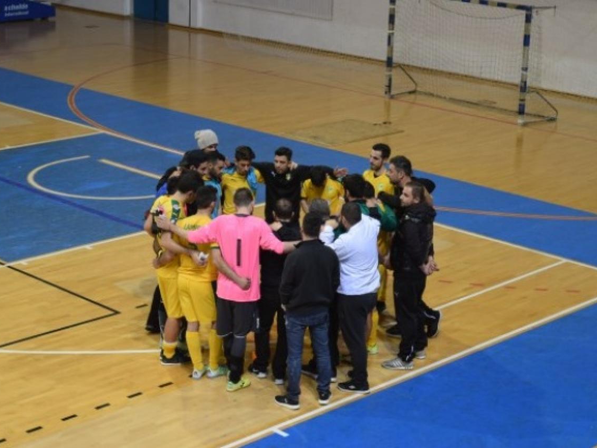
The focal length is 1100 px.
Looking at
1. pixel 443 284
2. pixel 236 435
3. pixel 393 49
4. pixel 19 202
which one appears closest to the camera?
pixel 236 435

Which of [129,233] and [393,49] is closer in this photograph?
[129,233]

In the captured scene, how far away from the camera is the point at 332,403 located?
10.9 meters

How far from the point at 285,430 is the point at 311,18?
73.9 ft

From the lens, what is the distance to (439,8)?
2893 cm

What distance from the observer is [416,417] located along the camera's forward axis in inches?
422

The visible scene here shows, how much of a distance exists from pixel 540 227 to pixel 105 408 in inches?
332

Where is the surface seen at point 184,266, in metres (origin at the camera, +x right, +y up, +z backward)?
(-1.15, -0.43, -11.19)

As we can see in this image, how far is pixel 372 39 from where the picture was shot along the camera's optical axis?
30.2 m

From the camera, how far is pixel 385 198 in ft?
39.1

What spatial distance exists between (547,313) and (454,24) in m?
16.3

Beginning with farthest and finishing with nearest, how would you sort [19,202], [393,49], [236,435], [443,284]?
1. [393,49]
2. [19,202]
3. [443,284]
4. [236,435]

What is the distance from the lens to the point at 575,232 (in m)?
16.6

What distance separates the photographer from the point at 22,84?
26206 mm

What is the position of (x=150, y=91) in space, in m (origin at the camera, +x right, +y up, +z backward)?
(-3.47, 3.10, -25.92)

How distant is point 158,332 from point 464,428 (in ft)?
12.8

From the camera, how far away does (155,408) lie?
35.4 feet

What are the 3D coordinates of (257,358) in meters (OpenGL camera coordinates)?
(-0.43, -1.41, -11.53)

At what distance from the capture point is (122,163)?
64.8ft

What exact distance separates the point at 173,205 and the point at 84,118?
1249 cm

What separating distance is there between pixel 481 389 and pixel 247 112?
1363 cm

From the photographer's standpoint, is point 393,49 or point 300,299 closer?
point 300,299

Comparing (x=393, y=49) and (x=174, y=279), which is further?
(x=393, y=49)
